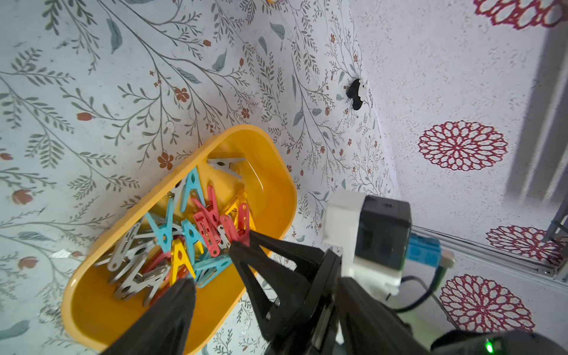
What's the distance to the spot at (356,93) from the camera position?
0.442 metres
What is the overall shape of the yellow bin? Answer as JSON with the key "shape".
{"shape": "rectangle with rounded corners"}
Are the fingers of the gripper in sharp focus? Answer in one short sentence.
No, the dark gripper fingers look somewhat blurred, especially near the bottom edge.
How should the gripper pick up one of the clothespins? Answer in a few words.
Grip one gently, avoiding its neighbours
